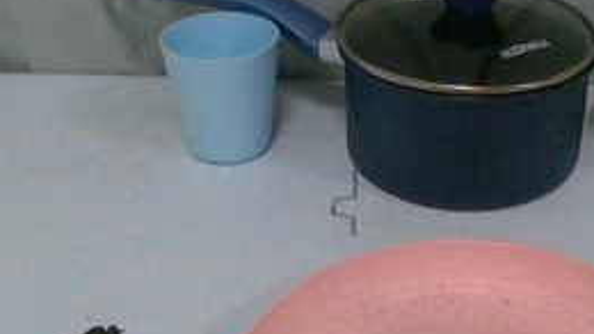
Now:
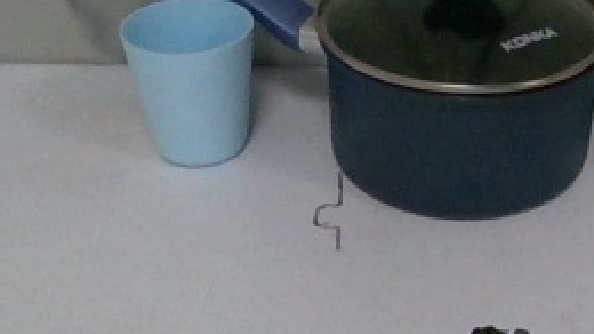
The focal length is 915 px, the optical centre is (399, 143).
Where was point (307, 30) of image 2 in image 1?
[326, 42]
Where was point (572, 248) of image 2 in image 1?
[563, 236]
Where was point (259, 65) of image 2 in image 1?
[283, 77]
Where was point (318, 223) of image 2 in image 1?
[335, 213]
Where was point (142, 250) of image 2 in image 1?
[178, 234]
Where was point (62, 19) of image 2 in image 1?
[103, 32]
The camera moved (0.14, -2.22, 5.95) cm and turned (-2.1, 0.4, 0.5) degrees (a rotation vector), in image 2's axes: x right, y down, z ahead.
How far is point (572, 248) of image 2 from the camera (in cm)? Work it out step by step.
Match in image 1: (563, 236)
Lens distortion: small
With the camera's turn undone = (563, 236) rotated by (2.1, -0.4, -0.5) degrees = (557, 201)
Disparity in y = 201 - 248 = -47 px
Pixels from centre = 201 - 143 = 58 px
Depth = (focal length * move down - pixels from centre * move ahead) / disparity = (915 * (-2.22) - 58 * 5.95) / (-47) = (-2031.3 - 345.1) / (-47) = -2376.4 / (-47) = 50.6 cm
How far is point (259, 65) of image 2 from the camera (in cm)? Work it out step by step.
Match in image 1: (283, 77)
Lens distortion: small
With the camera's turn undone = (283, 77) rotated by (2.1, -0.4, -0.5) degrees = (275, 44)
Disparity in y = 44 - 65 = -21 px
Pixels from centre = 44 - 143 = -99 px
Depth = (focal length * move down - pixels from centre * move ahead) / disparity = (915 * (-2.22) - (-99) * 5.95) / (-21) = (-2031.3 - (-589.05)) / (-21) = -1442.25 / (-21) = 68.7 cm
